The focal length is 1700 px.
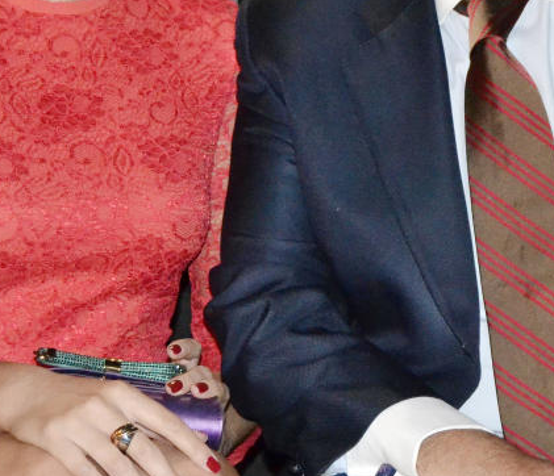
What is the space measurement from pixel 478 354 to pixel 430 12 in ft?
1.37

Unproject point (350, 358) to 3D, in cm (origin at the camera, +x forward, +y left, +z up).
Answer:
(196, -8, -14)

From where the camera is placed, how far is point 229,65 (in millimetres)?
2310

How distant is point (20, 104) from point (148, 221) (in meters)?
0.22

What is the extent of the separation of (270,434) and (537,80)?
0.52m

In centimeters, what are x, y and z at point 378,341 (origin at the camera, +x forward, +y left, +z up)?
(204, -12, -12)

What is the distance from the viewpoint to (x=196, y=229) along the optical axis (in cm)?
224

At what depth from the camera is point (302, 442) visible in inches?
77.7

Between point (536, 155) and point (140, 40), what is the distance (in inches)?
23.6

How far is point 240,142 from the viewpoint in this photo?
2.10 meters

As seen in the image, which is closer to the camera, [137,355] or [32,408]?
[32,408]

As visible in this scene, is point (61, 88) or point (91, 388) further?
point (61, 88)

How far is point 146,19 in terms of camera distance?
230 centimetres

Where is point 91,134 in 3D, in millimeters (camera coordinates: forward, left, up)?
(2196, 239, 133)

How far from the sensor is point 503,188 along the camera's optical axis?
1963mm

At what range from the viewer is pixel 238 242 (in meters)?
2.05

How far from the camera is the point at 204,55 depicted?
2.31 m

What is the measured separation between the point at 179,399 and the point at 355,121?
0.40m

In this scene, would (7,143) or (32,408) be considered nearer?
(32,408)

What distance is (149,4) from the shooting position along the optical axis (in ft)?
7.58

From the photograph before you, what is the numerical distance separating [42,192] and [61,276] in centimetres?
11
